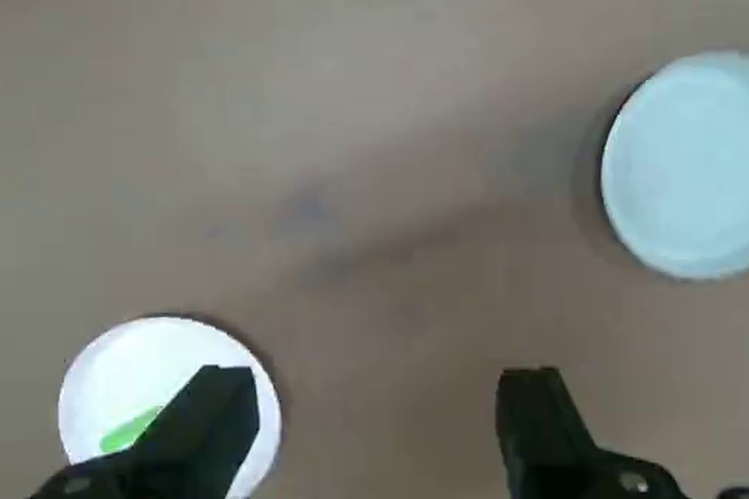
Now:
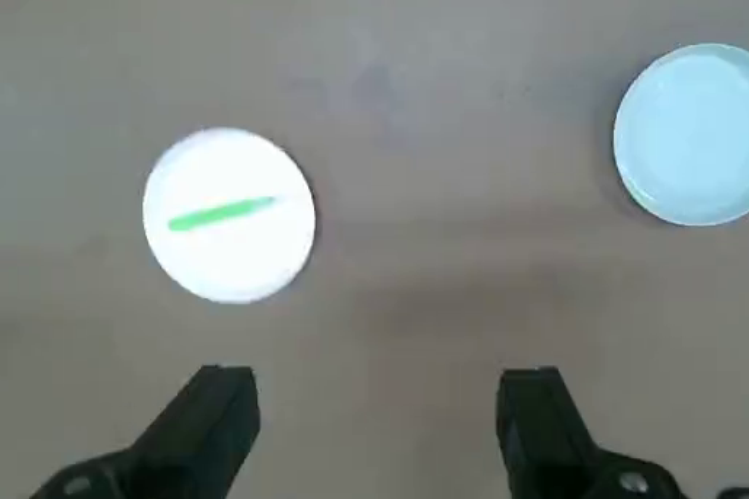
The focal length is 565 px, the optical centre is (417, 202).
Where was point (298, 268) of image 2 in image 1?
[273, 456]
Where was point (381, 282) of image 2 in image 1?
[377, 439]
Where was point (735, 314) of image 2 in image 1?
out of view
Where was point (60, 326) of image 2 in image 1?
out of view
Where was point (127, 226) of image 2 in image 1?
[50, 463]
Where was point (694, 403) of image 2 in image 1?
out of view
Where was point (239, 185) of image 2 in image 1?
[171, 380]
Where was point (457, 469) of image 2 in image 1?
out of view
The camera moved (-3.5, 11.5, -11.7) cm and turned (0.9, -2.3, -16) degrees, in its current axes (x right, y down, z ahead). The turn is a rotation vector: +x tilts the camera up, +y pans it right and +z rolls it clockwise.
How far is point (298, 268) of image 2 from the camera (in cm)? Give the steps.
In image 1: (273, 456)
Lens distortion: small
With the camera's turn undone = (273, 456) rotated by (-0.9, 2.3, 16) degrees = (231, 417)
Shift in y = 417 - 268 = 149 px
Pixels from centre = 417 - 202 = 215 px
Depth = (focal length * move down - pixels from centre * move ahead) / shift = (565 * 11.5 - 215 * (-11.7)) / 149 = (6497.5 - (-2515.5)) / 149 = 9013 / 149 = 60.5 cm
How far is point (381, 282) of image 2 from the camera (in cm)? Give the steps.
In image 1: (377, 439)
Lens distortion: small
With the camera's turn undone = (377, 439) rotated by (-0.9, 2.3, 16) degrees = (334, 431)
Shift in y = 431 - 282 = 149 px
Pixels from centre = 431 - 202 = 229 px
Depth = (focal length * move down - pixels from centre * move ahead) / shift = (565 * 11.5 - 229 * (-11.7)) / 149 = (6497.5 - (-2679.3)) / 149 = 9176.8 / 149 = 61.6 cm
